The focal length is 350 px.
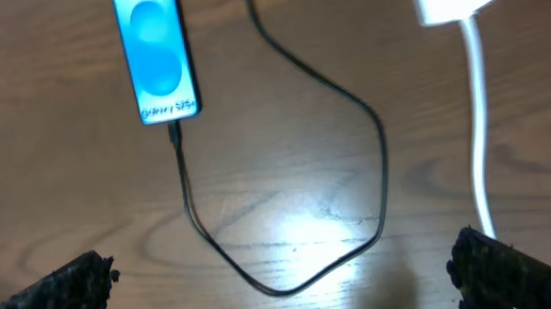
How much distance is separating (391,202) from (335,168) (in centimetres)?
6.3

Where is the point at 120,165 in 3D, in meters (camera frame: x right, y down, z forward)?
(-0.185, 0.013, 0.407)

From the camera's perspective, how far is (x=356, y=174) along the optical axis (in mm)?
343

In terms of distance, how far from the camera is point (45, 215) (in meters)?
0.45

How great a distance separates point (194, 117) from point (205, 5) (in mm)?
116

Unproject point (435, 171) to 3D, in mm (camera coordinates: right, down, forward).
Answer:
(149, 16, 325)

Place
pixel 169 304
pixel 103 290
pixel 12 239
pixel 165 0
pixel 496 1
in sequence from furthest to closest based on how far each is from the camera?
pixel 12 239 → pixel 169 304 → pixel 165 0 → pixel 496 1 → pixel 103 290

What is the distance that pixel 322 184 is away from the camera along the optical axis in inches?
13.93

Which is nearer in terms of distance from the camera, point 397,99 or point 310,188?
point 397,99

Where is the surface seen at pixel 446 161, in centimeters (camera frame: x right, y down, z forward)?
(15.7, 0.7, 32.1)

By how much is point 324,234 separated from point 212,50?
0.22m

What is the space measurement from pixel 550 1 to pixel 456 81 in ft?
0.29

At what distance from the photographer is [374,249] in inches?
13.99

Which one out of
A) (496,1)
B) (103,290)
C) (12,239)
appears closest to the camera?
(103,290)

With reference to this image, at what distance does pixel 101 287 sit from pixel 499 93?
1.078ft

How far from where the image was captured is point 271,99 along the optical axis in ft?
1.14

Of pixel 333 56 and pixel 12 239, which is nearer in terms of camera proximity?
pixel 333 56

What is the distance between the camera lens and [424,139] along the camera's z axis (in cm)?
32.1

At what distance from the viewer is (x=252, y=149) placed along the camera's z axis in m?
0.36

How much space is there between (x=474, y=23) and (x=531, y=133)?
0.11 m

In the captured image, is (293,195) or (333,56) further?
(293,195)

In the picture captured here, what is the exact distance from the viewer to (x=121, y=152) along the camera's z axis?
0.40m

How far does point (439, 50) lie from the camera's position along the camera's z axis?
302 mm
